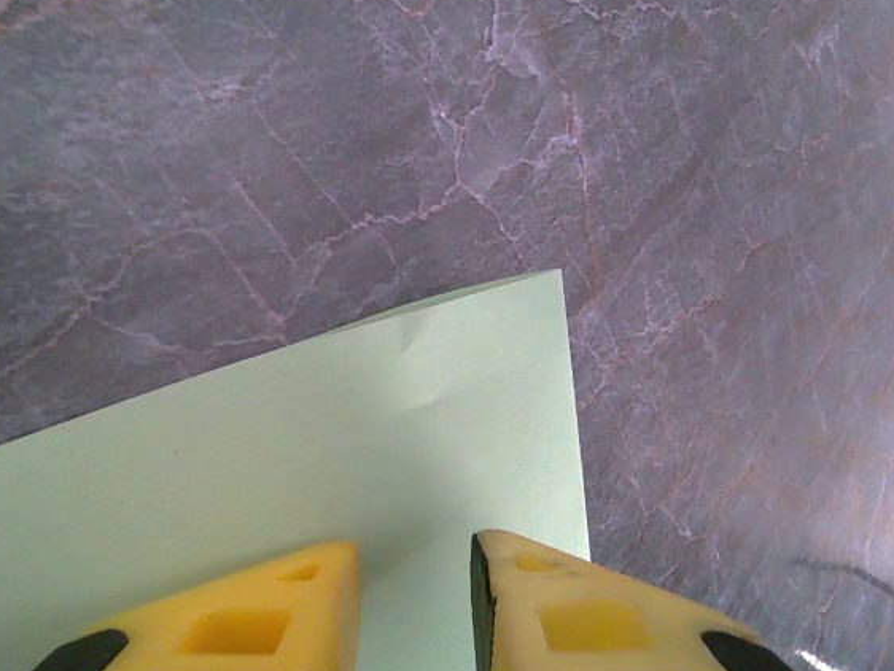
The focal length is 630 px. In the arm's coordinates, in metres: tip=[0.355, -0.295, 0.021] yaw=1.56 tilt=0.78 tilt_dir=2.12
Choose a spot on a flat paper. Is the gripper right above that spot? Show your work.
Flat paper: at (303, 460)
Going straight down, the gripper lands at: (388, 552)
Gap right in the image ~ -0.015 m
Gap up in the image ~ 0.018 m
Image right, in the arm's axes = (cos(yaw), sin(yaw)) = (cos(1.56), sin(1.56)) = (0.011, 1.000)
Image up, in the arm's axes = (-sin(yaw), cos(yaw)) = (-1.000, 0.011)
Move = gap right * image right + gap up * image up = -0.015 * (0.011, 1.000) + 0.018 * (-1.000, 0.011) = (-0.018, -0.015) m
Goal = tip + move = (0.355, -0.295) + (-0.018, -0.015) = (0.337, -0.310) m
Distance to move = sqrt((-0.018)**2 + (-0.015)**2) = 0.023 m
Lined up (within 0.02 m)? 0.023 >= 0.02, so no
